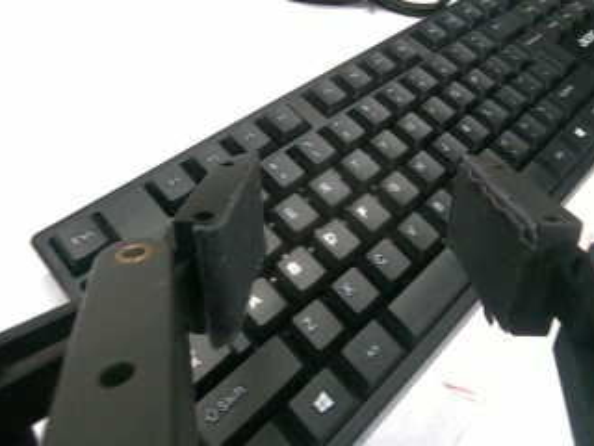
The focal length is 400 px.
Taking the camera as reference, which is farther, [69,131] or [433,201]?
[69,131]

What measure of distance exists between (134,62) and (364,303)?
0.599 ft

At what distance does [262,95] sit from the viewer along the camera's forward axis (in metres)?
0.222

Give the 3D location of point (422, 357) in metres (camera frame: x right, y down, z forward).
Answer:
(0.045, 0.049, 0.142)

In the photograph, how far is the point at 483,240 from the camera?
3.70 inches

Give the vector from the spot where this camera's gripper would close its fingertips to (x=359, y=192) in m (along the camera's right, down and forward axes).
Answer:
(0.013, -0.008, 0.064)

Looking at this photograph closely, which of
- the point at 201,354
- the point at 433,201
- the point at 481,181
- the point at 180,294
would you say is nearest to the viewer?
the point at 180,294

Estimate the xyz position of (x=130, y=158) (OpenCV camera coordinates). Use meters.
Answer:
(-0.077, -0.030, 0.194)

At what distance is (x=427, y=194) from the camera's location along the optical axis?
17.4cm

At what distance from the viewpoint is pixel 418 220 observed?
16.3 cm

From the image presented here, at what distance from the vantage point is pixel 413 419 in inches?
5.63

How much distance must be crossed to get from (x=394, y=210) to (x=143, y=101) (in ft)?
0.458

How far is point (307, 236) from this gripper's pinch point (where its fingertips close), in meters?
0.054

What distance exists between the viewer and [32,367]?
69 mm

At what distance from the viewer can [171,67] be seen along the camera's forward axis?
0.228m

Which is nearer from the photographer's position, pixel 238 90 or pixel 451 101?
pixel 451 101

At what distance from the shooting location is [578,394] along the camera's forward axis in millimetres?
68

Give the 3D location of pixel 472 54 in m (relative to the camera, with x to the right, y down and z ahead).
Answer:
(0.099, -0.095, 0.218)

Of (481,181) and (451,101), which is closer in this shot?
(481,181)

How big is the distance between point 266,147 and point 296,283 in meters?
0.063

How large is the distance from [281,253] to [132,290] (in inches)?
3.45

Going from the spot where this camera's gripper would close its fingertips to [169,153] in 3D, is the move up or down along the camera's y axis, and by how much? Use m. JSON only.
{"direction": "up", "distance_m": 0.028}

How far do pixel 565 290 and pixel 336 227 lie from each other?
0.304ft

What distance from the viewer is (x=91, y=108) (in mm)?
208

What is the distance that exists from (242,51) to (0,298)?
0.563 feet

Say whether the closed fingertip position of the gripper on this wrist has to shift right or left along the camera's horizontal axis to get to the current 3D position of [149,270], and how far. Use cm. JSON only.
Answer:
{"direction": "left", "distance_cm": 4.0}

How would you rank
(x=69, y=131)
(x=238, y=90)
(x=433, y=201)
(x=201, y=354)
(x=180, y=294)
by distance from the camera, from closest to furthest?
(x=180, y=294) → (x=201, y=354) → (x=433, y=201) → (x=69, y=131) → (x=238, y=90)
